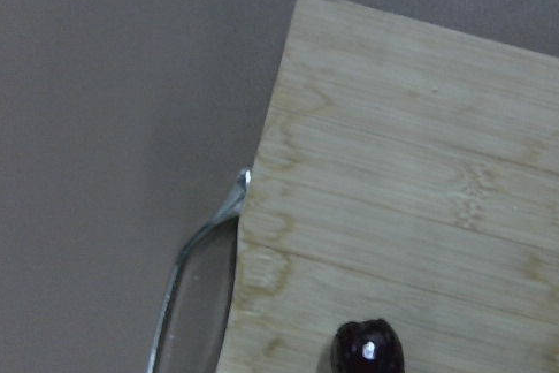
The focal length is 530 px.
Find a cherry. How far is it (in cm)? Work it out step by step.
Pixel: (367, 362)
Opposite edges: (333, 369), (402, 361)
Span in pixels = √((402 − 333)² + (369 − 361)²) = 69 px
True span ≈ 2.2 cm
Depth = focal length × true span ÷ span in pixels = 530 × 2.2 ÷ 69 = 16.9 cm
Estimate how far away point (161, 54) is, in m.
0.192
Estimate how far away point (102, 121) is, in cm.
19.1
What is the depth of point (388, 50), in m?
0.177
